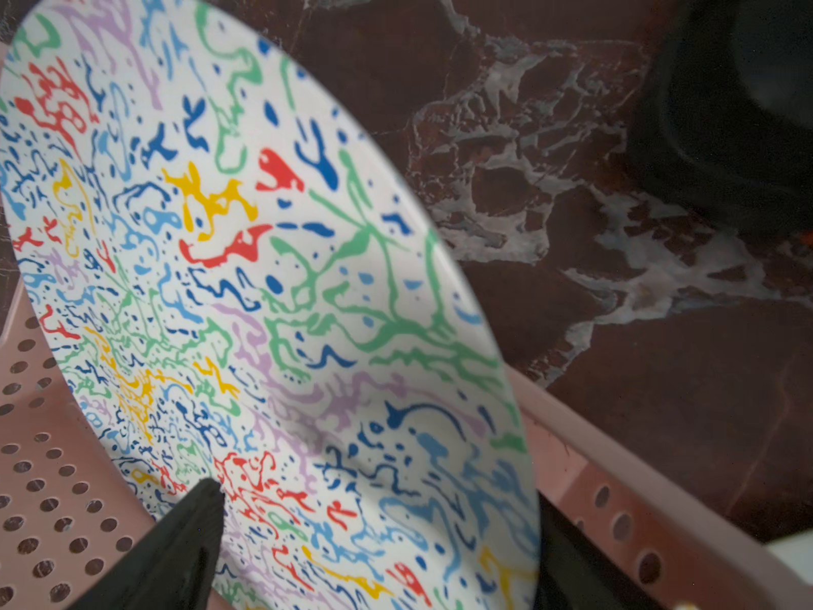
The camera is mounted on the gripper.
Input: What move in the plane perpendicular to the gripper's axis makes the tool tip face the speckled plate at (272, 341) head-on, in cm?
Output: left by 2.5 cm and up by 3.5 cm
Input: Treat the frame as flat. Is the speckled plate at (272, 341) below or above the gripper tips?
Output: above
